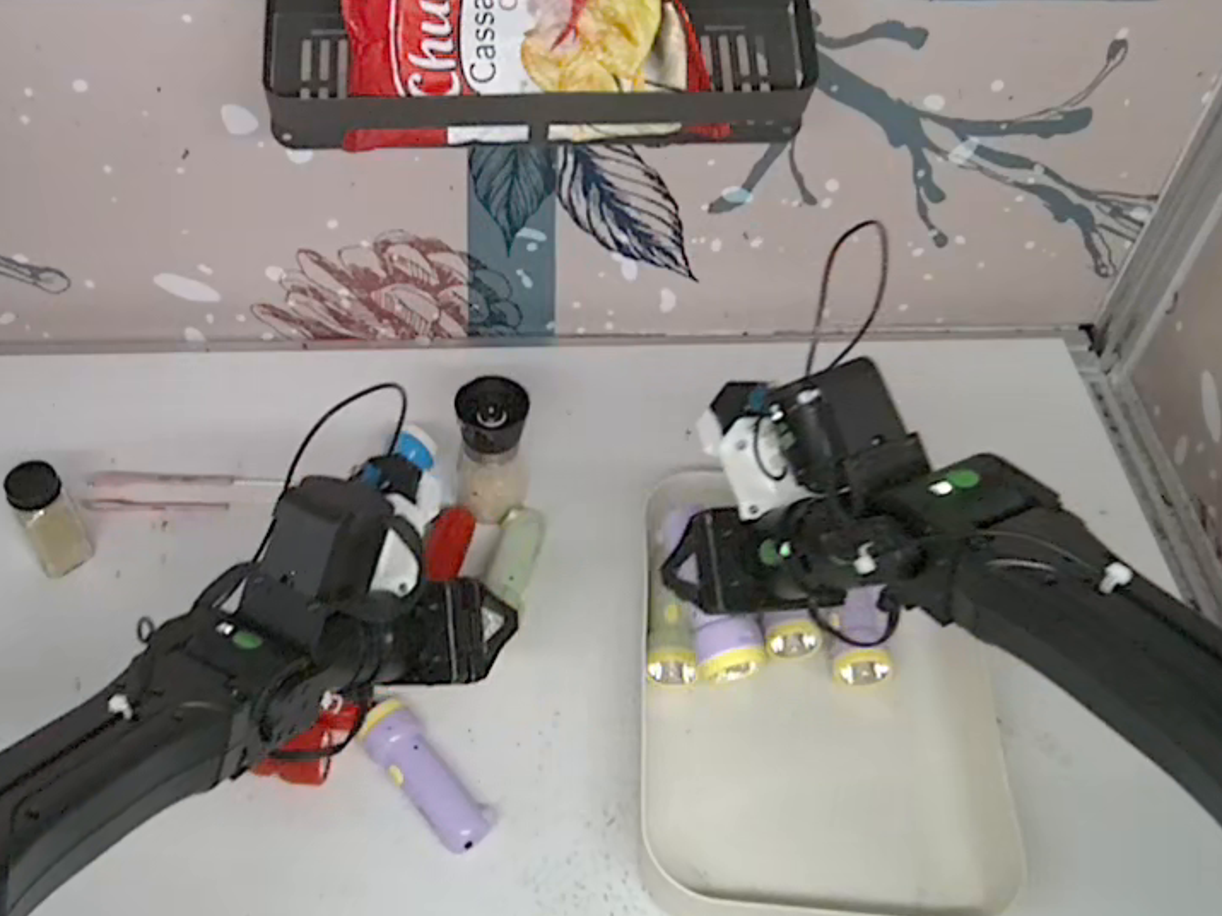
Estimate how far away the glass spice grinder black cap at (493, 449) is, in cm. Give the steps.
Edges: (493, 376), (493, 522)
True size ≈ 13.0 cm
Size in the image = 522 − 376 = 146 px
Focal length ≈ 1240 px
Depth = focal length × true size ÷ size in the image = 1240 × 13.0 ÷ 146 = 110.4 cm
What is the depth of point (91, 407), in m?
1.216
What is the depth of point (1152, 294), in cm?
121.5
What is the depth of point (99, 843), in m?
0.538
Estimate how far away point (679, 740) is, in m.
0.955
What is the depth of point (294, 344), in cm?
126.5
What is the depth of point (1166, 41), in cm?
102.6
